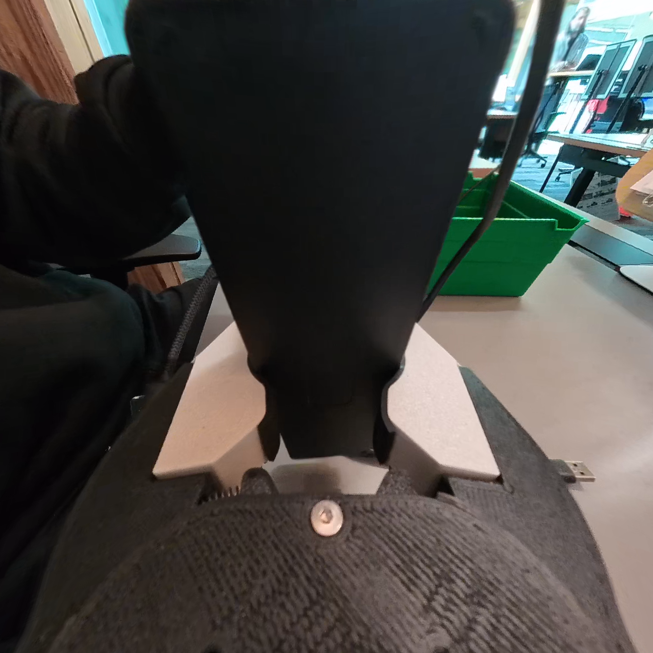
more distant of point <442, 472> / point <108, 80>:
point <108, 80>
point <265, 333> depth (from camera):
7.3 cm
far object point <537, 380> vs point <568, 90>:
point <568, 90>
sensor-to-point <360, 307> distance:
6.8 cm
